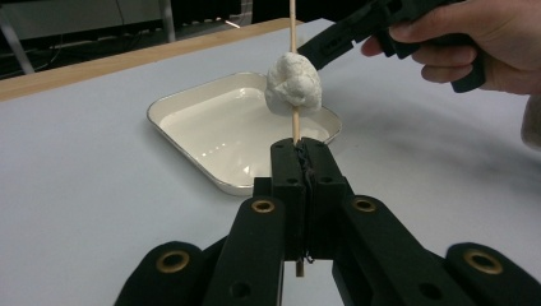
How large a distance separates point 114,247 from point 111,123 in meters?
0.144

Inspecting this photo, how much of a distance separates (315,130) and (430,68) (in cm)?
11.7

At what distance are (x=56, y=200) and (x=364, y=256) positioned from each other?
8.92 inches

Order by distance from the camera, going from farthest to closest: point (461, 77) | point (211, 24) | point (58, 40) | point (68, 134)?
point (211, 24)
point (58, 40)
point (68, 134)
point (461, 77)

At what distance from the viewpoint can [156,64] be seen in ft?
1.236

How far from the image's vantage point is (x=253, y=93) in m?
0.338

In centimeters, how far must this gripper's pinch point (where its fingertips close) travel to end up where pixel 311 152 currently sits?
1.9

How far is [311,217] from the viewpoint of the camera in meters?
0.081

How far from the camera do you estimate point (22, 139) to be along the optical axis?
24.5 cm

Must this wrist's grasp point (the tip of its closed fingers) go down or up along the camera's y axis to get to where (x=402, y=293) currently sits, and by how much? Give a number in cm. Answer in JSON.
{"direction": "down", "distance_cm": 1.7}

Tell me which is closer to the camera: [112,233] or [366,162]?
[112,233]

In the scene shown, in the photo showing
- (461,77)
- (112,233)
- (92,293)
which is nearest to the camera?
(92,293)

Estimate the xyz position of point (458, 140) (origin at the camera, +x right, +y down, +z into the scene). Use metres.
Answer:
(0.209, -0.014, 0.305)

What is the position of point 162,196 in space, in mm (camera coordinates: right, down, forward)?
(-83, 34, 212)

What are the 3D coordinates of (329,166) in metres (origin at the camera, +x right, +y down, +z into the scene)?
(0.018, 0.004, 0.087)

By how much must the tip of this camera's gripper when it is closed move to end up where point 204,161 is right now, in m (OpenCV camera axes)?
(-0.067, 0.000, 0.130)

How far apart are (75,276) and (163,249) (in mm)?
147

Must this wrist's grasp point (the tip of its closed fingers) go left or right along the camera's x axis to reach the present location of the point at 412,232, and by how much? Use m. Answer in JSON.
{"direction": "right", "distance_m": 0.098}

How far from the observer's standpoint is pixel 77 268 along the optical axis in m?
0.167

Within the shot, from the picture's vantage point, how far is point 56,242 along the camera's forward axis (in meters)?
0.177

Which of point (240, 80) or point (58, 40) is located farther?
point (58, 40)

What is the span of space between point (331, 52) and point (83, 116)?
24.8cm

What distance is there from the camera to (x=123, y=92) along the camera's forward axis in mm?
317

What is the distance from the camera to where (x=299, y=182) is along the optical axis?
80 millimetres

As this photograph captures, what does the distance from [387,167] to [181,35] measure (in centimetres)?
219.3

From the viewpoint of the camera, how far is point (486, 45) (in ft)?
0.671

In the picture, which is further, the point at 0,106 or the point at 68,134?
the point at 0,106
